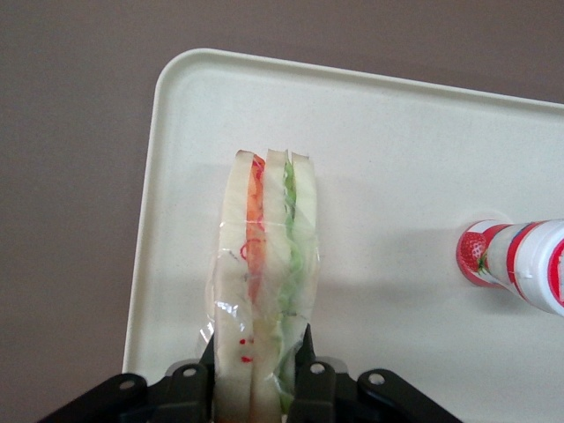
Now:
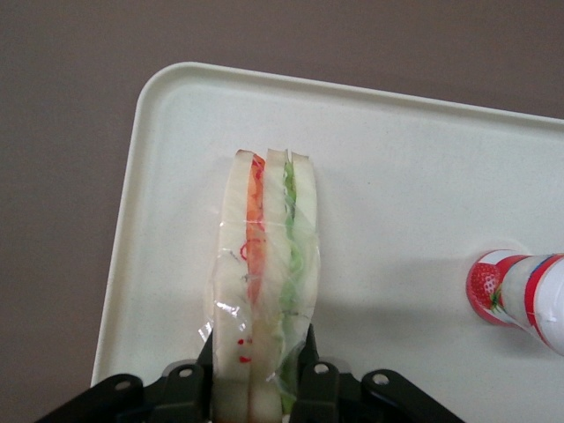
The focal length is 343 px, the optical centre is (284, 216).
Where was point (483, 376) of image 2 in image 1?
[469, 331]
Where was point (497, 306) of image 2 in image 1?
[483, 268]
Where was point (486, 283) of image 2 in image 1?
[473, 249]
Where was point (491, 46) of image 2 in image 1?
[482, 31]
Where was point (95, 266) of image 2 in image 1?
[121, 241]
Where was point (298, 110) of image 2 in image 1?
[305, 94]
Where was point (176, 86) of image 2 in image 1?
[190, 72]
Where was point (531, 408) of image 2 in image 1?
[509, 356]
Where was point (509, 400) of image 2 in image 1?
[491, 350]
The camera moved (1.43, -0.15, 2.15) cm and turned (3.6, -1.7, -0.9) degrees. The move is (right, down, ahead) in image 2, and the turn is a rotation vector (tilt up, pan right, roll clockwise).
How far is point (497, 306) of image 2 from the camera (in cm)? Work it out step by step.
Same point in image 1: (483, 268)
Lens distortion: small
With the camera's turn undone = (483, 268) rotated by (-3.6, 1.7, 0.9) degrees = (498, 295)
Disparity in y = 295 − 306 = -11 px
Pixels from centre = 295 − 216 = 79 px
Depth = (focal length × move down − pixels from centre × move ahead) ÷ disparity = (343 × (-0.15) − 79 × 2.15) ÷ (-11) = (-51.45 − 169.85) ÷ (-11) = -221.3 ÷ (-11) = 20.1 cm
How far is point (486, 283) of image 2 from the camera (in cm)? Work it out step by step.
Same point in image 1: (473, 249)
Lens distortion: small
With the camera's turn undone = (473, 249) rotated by (-3.6, 1.7, 0.9) degrees = (487, 275)
Disparity in y = 275 − 283 = -8 px, too small to triangulate
Estimated depth ≈ 20.8 cm
